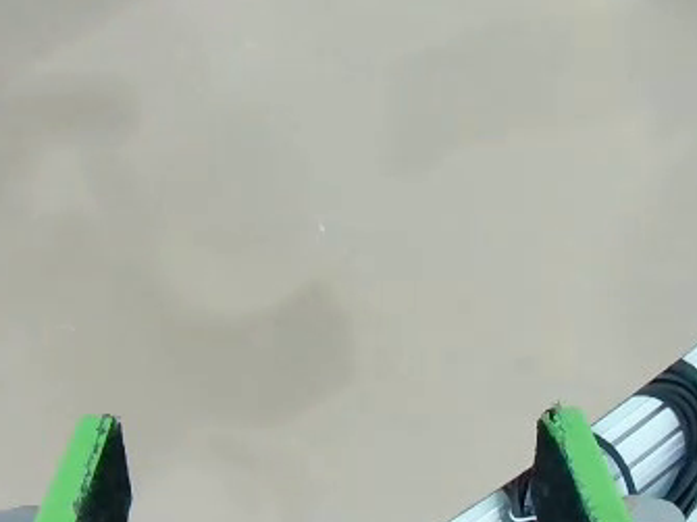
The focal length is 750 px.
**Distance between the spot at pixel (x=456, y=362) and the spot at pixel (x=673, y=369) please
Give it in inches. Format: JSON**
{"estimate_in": 11.4}

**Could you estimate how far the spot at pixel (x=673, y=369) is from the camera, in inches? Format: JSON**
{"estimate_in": 19.8}

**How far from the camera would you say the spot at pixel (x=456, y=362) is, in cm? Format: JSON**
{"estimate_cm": 28.9}

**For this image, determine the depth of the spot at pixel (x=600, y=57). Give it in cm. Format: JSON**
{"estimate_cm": 27.4}

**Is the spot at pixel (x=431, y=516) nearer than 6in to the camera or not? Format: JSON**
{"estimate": false}

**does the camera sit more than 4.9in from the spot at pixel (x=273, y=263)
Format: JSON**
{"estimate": true}

